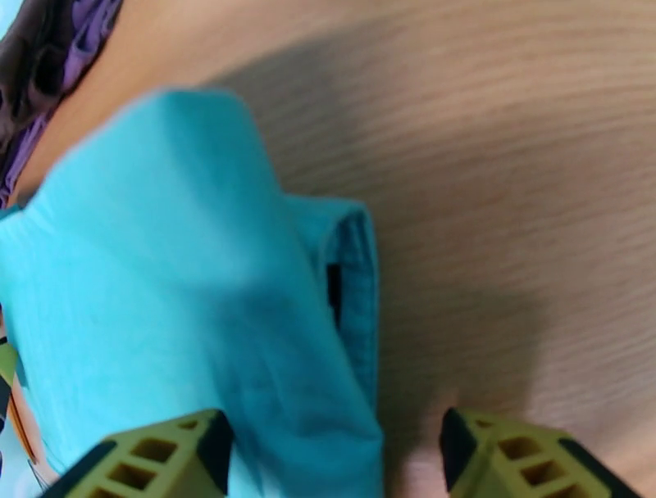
How far forward along the gripper's pointing direction does the purple cloth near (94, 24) sit relative to the gripper's fingertips?
Answer: 15.6 cm
How far is the purple cloth displaced vertically from the end effector's aim, in the end effector frame?
Answer: up: 16.7 cm
What lateral offset separates the purple cloth from the gripper's fingertips?
Answer: left: 18.1 cm
